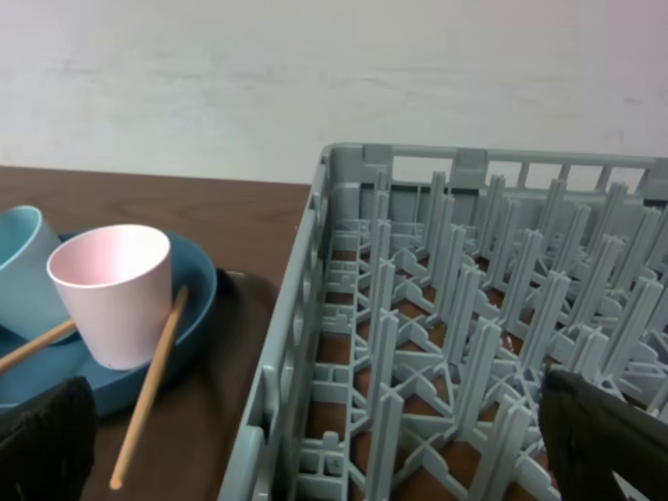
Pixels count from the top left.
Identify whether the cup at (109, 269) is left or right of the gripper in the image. Left.
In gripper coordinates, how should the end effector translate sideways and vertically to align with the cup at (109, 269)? 0.146 meters left; 0.079 meters down.
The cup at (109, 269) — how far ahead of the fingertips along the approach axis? 0.219 meters.
